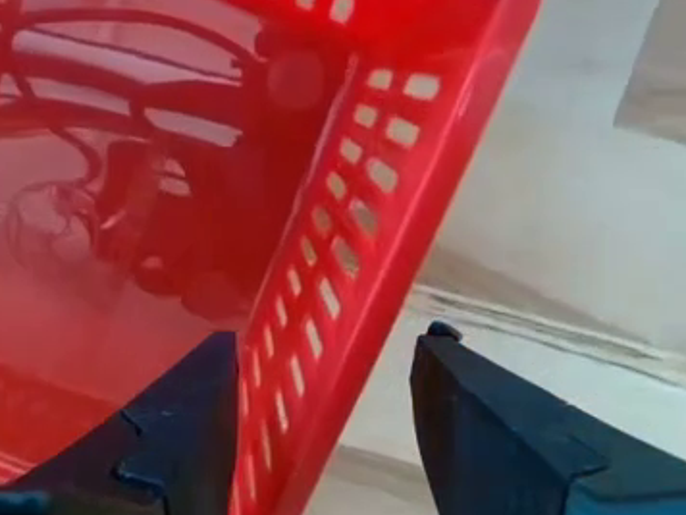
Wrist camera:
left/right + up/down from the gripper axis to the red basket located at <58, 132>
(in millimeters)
Left 56 millimeters, up 32 millimeters.
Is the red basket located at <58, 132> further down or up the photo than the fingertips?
Up.
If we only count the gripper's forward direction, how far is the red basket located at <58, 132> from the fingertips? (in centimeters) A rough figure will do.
4 centimeters.
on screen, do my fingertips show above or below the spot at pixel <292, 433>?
Above.
